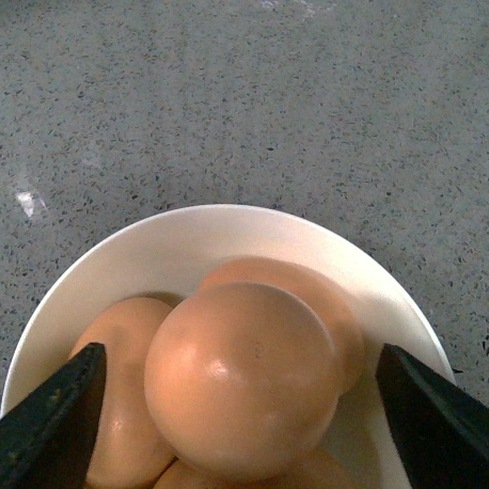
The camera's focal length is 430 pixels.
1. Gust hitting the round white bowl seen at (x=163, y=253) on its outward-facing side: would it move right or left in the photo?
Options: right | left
right
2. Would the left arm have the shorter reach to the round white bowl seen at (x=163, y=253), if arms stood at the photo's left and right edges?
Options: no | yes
yes
